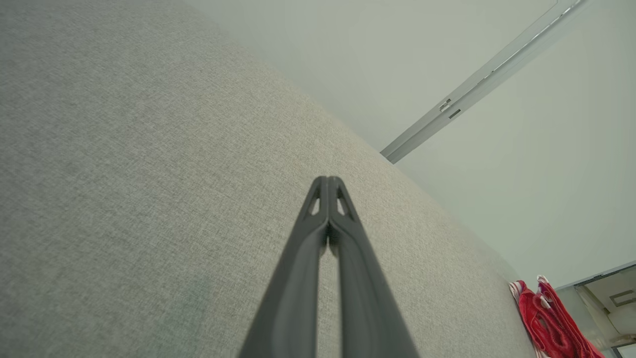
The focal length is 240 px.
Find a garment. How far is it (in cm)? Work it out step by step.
Position in the image: (551, 323)
Opposite edges: (530, 340), (567, 312)
Apparent size = √((567 − 530)² + (340 − 312)²) = 46 px
Physical size ≈ 7.7 cm
Distance = focal length × physical size ÷ apparent size = 240 × 7.7 ÷ 46 = 40.2 cm
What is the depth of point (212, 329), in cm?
14.2
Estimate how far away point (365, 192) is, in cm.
32.4
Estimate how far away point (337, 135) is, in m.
0.379
